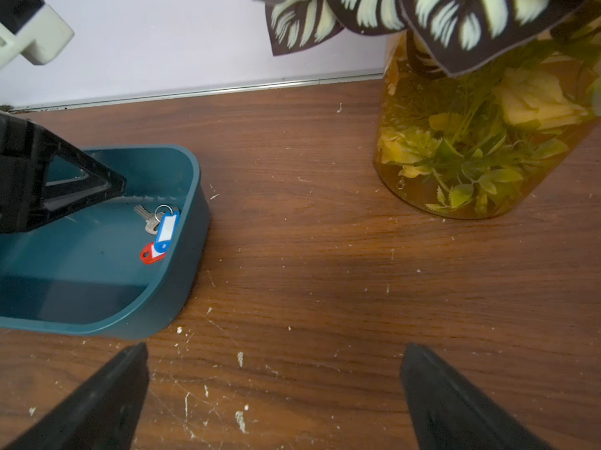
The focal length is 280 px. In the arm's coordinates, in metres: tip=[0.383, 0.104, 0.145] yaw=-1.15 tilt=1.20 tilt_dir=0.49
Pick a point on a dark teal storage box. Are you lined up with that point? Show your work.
Dark teal storage box: pixel (63, 278)
Going straight down, the gripper lands at: (296, 417)
Error right in the image ≈ -0.232 m
Error up in the image ≈ 0.111 m
Image right, in the arm's axes = (cos(yaw), sin(yaw)) = (cos(-1.15), sin(-1.15)) = (0.408, -0.913)
Image up, in the arm's axes = (-sin(yaw), cos(yaw)) = (0.913, 0.408)
Move = error right · image right + error up · image up = -0.232 · (0.408, -0.913) + 0.111 · (0.913, 0.408) = (0.007, 0.257) m
Target = tip + move = (0.383, 0.104) + (0.007, 0.257) = (0.390, 0.361) m
Distance to move = √(0.007² + 0.257²) = 0.257 m
Lined up (within 0.02 m)? 0.257 ≥ 0.02, so no
